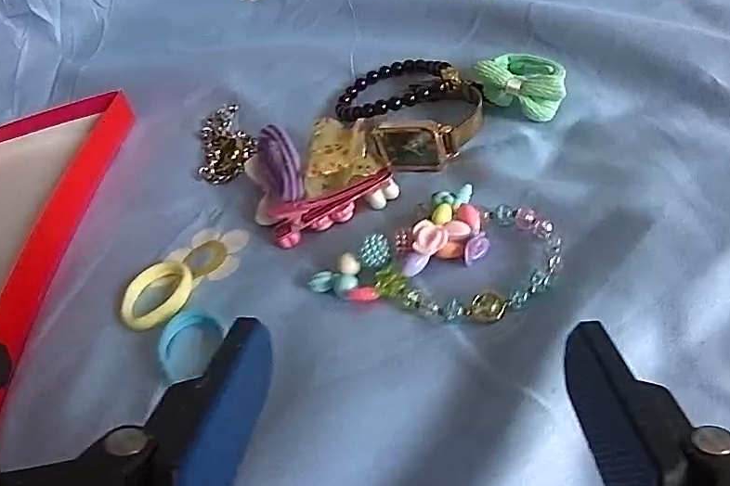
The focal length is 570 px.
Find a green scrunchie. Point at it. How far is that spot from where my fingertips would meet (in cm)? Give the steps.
Where the fingertips would meet: pixel (418, 339), depth ~ 12.9 cm
Green scrunchie: pixel (533, 82), depth ~ 25.3 cm
Ahead = object depth - fingertip depth = 25.3 - 12.9 = 12.4 cm
Right of the fingertips ~ 5.3 cm
Down from the fingertips ~ -8.2 cm
Straight-line distance = sqrt(ahead**2 + right**2 + down**2) = sqrt(12.4**2 + 5.3**2 + (-8.2)**2) = 15.8 cm
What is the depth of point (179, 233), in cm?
28.0
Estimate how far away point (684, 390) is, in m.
0.149
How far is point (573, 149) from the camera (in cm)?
24.7
